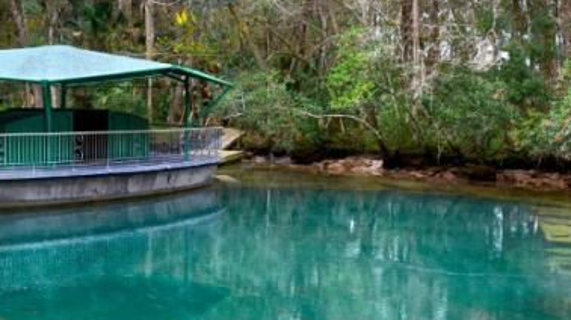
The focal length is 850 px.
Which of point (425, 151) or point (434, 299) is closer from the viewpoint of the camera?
point (434, 299)

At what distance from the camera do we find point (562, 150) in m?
20.9

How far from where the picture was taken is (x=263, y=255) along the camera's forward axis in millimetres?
13638

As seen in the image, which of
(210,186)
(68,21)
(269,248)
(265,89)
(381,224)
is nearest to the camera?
(269,248)

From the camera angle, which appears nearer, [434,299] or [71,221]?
[434,299]

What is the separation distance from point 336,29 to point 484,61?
5061 mm

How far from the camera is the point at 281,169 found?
2670 cm

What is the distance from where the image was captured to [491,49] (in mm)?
23816

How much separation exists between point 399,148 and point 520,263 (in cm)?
1316

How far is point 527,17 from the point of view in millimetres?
24921

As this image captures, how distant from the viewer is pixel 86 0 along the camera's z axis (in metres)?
32.8

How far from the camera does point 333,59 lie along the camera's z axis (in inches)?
1113

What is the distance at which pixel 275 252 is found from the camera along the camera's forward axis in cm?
1395

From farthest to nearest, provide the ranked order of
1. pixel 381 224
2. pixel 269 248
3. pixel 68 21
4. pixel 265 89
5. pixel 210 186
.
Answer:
pixel 68 21 → pixel 265 89 → pixel 210 186 → pixel 381 224 → pixel 269 248

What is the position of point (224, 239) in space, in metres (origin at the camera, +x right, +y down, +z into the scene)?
(-1.10, 1.41, 15.14)

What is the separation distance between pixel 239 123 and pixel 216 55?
255 centimetres

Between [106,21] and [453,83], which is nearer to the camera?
[453,83]

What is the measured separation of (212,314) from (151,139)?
41.5ft

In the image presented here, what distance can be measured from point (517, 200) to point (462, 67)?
4.36 metres

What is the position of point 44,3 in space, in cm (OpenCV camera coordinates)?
(-895, -581, 3079)

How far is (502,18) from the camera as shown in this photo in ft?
78.6

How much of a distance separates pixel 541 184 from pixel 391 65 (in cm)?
502

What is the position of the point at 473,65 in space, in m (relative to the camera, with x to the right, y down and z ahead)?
(5.02, -2.55, 23.39)
